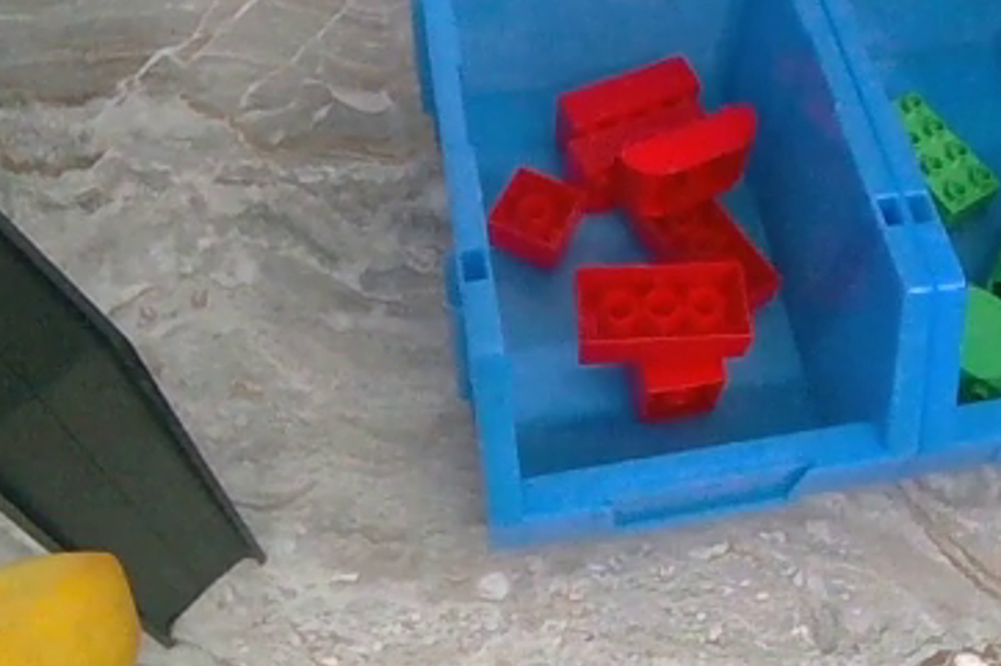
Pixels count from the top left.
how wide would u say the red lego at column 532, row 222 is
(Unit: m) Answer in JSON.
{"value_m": 0.035}
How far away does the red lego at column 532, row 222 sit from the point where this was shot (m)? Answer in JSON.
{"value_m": 0.462}
